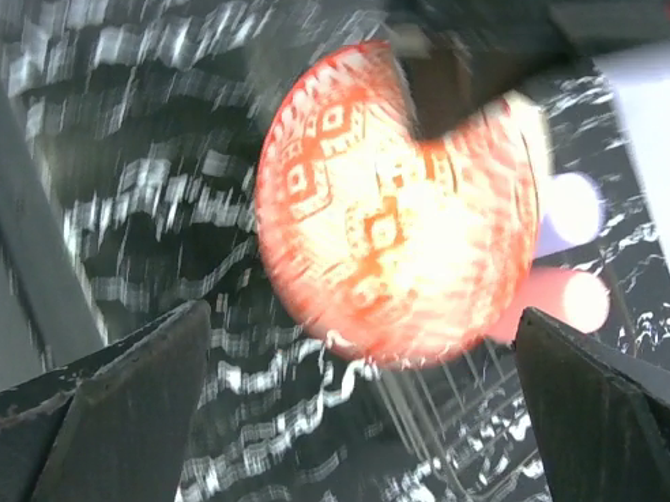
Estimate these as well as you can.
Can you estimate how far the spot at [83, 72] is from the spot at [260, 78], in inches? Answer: 6 inches
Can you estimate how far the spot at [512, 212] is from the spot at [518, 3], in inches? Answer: 4 inches
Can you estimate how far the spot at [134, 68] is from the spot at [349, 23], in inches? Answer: 9 inches
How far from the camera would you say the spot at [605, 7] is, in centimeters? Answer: 13 centimeters
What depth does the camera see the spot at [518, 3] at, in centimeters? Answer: 13 centimeters
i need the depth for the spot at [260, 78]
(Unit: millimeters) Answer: 489 millimeters
